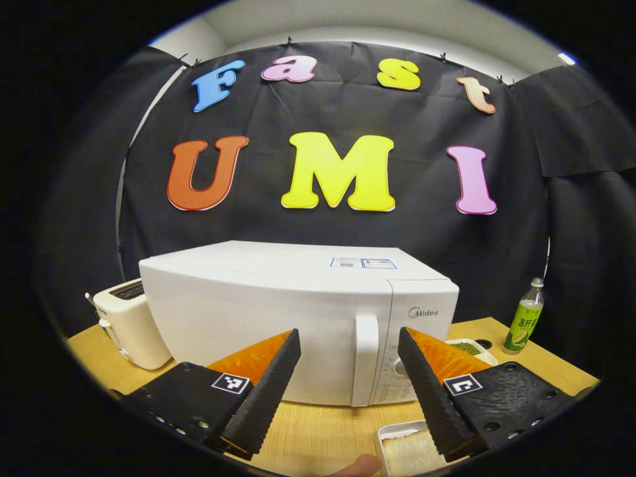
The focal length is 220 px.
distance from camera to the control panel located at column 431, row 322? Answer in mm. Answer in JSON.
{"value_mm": 163}

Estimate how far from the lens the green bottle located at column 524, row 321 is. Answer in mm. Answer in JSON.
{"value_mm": 232}

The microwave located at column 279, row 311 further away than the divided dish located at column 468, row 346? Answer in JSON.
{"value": false}

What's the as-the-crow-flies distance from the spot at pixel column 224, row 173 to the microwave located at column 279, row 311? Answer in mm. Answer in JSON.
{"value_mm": 586}

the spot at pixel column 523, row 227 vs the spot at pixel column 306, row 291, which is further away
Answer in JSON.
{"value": "spot at pixel column 523, row 227"}

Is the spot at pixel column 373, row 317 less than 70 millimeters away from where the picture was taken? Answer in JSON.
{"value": false}

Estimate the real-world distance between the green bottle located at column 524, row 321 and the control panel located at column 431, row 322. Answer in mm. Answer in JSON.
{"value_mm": 313}

